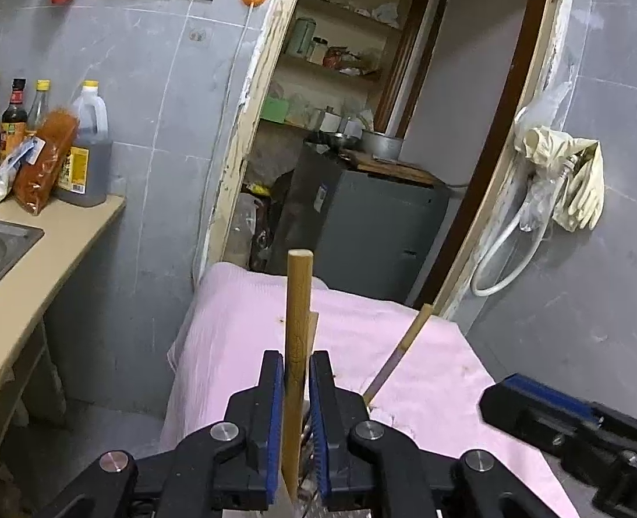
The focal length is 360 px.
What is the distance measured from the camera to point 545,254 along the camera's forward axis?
2.830 feet

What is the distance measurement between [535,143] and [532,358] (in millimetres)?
567

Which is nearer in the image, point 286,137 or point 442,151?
point 442,151

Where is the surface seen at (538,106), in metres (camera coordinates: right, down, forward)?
(0.599, -0.410, 0.771)

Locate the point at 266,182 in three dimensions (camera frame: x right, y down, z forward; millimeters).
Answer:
(-291, -441, 2009)

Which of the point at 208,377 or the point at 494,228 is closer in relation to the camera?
the point at 208,377

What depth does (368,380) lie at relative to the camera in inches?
17.91

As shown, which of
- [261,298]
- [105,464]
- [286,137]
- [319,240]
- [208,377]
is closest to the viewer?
[105,464]

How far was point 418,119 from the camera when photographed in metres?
1.736

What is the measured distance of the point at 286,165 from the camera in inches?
81.36

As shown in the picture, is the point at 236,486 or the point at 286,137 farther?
the point at 286,137

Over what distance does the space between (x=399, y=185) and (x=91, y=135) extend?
999mm

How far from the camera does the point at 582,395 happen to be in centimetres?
64.5

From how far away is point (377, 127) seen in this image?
197.2 cm

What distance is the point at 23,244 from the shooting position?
423 millimetres

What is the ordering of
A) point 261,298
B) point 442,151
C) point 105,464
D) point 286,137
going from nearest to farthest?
point 105,464 < point 261,298 < point 442,151 < point 286,137

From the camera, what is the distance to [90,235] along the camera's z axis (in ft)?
1.740

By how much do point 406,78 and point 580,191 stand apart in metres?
1.455

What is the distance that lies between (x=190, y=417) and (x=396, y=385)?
0.277 meters

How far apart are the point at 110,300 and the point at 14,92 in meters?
0.579

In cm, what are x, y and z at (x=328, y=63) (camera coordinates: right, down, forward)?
(7.0, -111.8, 183.6)

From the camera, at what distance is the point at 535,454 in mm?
403

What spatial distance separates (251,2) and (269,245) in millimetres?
1341
